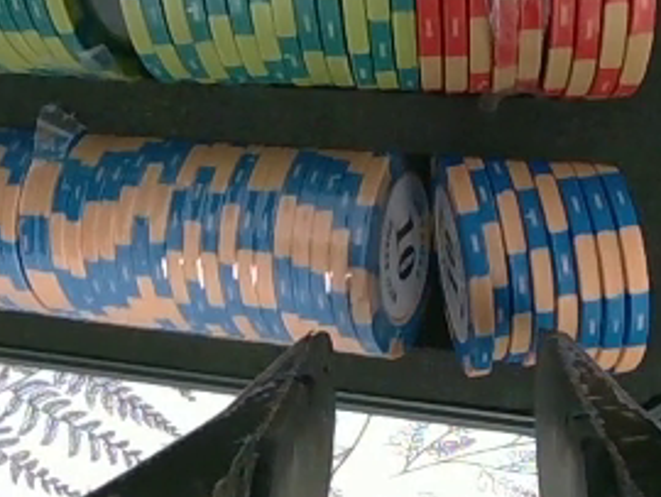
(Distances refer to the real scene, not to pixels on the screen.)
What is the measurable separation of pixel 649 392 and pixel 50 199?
0.370ft

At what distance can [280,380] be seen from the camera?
0.122m

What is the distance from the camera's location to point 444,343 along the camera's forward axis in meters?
0.177

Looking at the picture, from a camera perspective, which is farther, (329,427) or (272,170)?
(272,170)

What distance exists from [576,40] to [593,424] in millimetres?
55

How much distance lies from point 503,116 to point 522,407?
0.058 m

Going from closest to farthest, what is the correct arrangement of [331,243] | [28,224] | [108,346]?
[331,243]
[28,224]
[108,346]

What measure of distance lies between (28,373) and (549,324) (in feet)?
0.653

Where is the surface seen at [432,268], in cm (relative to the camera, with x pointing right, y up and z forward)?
(1.9, -0.4, 17.5)

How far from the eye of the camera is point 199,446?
0.099m

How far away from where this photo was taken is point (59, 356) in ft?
0.706

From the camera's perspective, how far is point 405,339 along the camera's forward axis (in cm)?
17.2

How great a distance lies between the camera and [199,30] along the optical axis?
146 mm

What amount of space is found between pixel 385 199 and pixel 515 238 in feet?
0.078

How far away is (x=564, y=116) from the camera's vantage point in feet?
0.487

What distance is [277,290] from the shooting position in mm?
164

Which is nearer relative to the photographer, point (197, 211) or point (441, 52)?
point (441, 52)

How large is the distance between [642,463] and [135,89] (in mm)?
117

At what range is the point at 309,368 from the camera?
0.412 ft

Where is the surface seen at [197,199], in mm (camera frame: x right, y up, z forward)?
(-22, 8, 167)

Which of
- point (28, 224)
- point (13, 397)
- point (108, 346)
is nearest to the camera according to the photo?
point (28, 224)

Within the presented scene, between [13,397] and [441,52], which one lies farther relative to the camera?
[13,397]

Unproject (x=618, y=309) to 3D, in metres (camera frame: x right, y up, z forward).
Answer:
(0.045, -0.010, 0.145)
